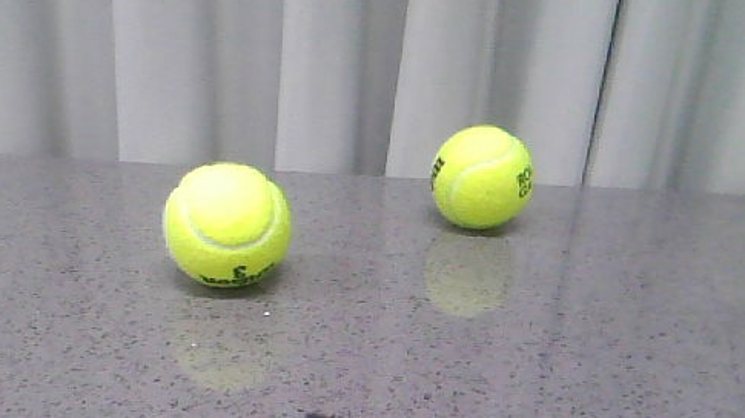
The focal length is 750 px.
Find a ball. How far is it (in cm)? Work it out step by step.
Pixel: (481, 166)
Endpoints: (430, 176), (532, 176)
Span in the image = 532 - 430 = 102 px
Actual span ≈ 6.4 cm
Depth = focal length * actual span / span in the image = 750 * 6.4 / 102 = 47.1 cm
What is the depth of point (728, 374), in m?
0.34
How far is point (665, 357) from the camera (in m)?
0.36
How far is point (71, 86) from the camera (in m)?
0.64
